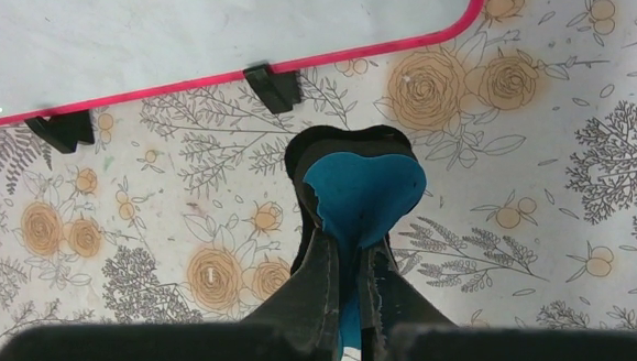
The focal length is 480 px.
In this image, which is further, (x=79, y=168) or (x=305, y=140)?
(x=79, y=168)

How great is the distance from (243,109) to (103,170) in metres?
0.11

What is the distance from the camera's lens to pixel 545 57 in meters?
0.22

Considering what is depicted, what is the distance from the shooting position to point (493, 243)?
0.774ft

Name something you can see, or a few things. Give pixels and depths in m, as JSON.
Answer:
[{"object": "blue eraser", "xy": [364, 185], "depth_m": 0.125}]

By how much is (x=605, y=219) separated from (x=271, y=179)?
17.7 cm

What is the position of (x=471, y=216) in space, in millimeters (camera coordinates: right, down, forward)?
(79, 18, 239)

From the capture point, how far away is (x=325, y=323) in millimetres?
77

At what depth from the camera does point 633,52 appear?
20.7 centimetres

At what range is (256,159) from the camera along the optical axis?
28.5 cm

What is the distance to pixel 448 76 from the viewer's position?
9.44 inches

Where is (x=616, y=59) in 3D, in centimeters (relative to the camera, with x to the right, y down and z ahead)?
(13.8, -5.6, 21.0)

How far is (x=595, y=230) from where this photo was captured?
0.713 ft

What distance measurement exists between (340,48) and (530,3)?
0.10m

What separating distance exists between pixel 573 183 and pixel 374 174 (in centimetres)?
14.3

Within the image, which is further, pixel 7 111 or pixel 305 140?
pixel 7 111

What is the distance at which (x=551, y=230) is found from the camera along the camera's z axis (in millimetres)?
225

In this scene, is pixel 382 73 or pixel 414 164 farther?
pixel 382 73
